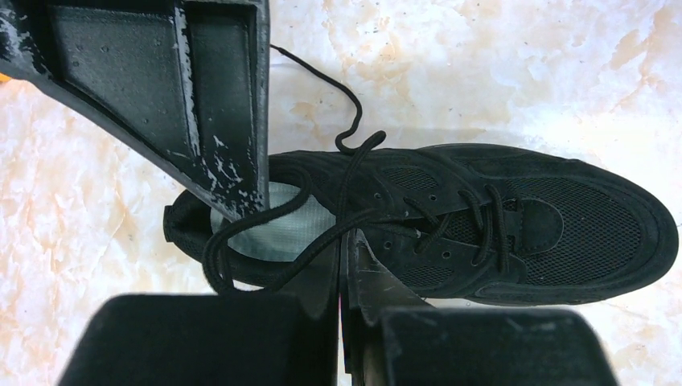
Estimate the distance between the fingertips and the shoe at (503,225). 8.0 centimeters
